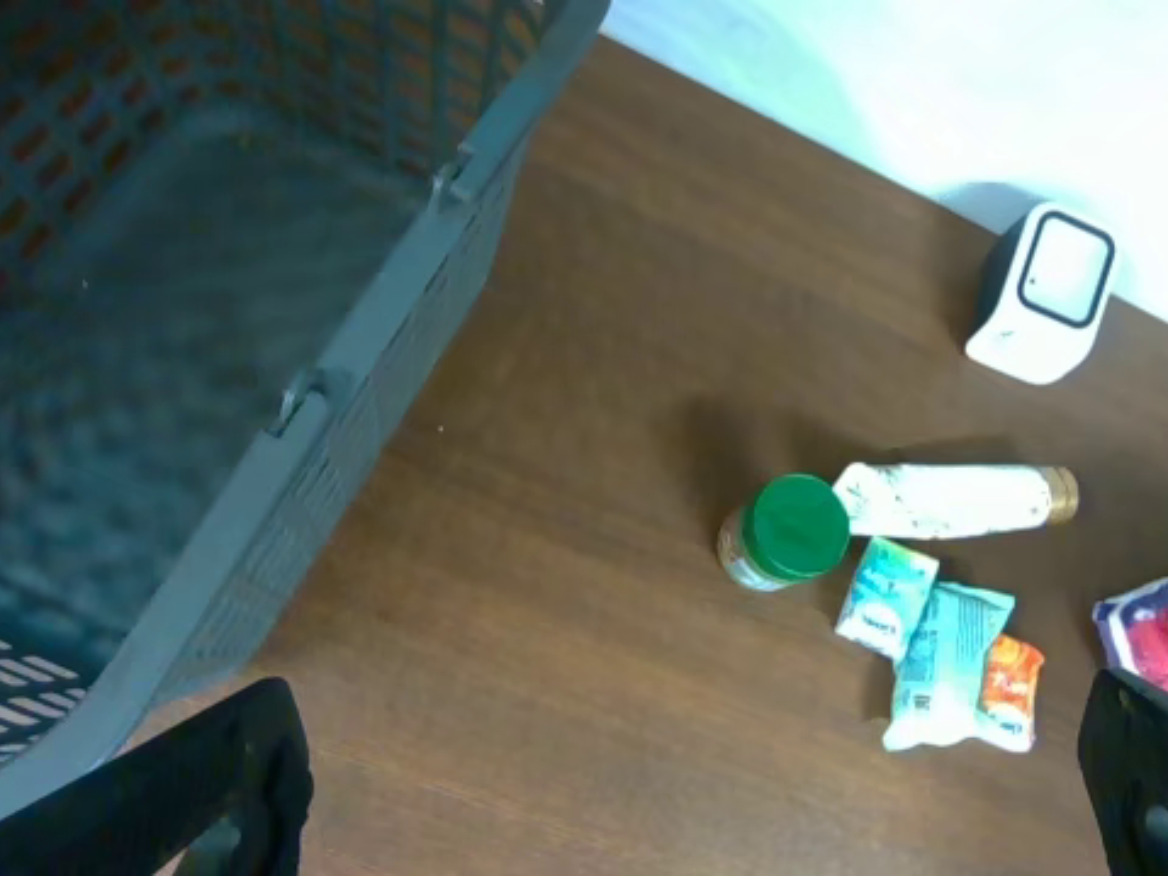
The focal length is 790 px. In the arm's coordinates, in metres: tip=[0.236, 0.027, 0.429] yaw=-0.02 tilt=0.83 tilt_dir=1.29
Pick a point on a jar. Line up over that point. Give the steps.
Jar: pixel (784, 534)
Where the gripper would land: (508, 718)
Error right in the picture ≈ 0.158 m
Error up in the picture ≈ 0.112 m
Picture right, in the arm's axes = (cos(yaw), sin(yaw)) = (cos(-0.02), sin(-0.02)) = (1.000, -0.020)
Picture up, in the arm's axes = (-sin(yaw), cos(yaw)) = (0.020, 1.000)
Move = error right × picture right + error up × picture up = 0.158 × (1.000, -0.020) + 0.112 × (0.020, 1.000) = (0.160, 0.109) m
New position = tip + move = (0.236, 0.027) + (0.160, 0.109) = (0.396, 0.136) m
Length of the move = √(0.160² + 0.109²) = 0.194 m
Lined up to begin with (within 0.02 m)? 0.194 ≥ 0.02, so no
